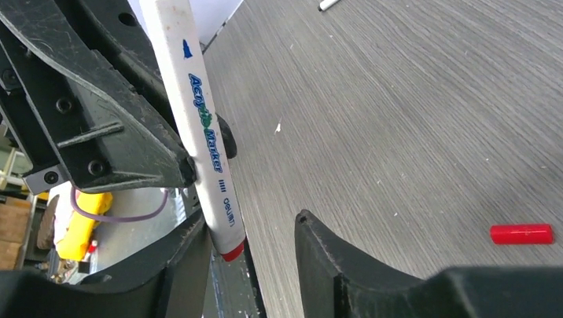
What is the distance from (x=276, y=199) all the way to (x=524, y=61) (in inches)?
10.09

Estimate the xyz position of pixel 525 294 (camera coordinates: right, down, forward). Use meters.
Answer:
(0.023, 0.013, 0.033)

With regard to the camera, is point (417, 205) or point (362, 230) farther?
point (362, 230)

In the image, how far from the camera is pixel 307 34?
0.456m

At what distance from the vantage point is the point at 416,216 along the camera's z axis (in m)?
0.277

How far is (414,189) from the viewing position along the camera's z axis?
28.5 cm

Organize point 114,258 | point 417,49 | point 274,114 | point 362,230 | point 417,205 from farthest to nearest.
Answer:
1. point 114,258
2. point 274,114
3. point 417,49
4. point 362,230
5. point 417,205

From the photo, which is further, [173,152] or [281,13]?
[281,13]

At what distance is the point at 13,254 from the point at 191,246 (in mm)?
4170

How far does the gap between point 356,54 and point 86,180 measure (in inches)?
12.43

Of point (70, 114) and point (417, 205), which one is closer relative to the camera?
point (70, 114)

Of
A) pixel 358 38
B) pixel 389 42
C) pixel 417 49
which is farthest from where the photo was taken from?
pixel 358 38

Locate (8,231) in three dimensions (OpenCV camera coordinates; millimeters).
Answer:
(-2796, 738, 3234)

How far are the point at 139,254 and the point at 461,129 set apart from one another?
0.263 metres

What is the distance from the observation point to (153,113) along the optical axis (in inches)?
4.40

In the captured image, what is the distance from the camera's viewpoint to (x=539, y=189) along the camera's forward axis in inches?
8.96

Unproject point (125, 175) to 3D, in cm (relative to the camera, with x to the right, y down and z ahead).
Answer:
(-6.5, 0.7, 13.8)

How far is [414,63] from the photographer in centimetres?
32.5

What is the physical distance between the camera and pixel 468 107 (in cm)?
27.8

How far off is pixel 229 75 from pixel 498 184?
435 mm

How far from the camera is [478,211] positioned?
0.811 ft

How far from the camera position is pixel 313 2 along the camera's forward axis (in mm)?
469

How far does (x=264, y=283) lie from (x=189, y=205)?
0.686ft
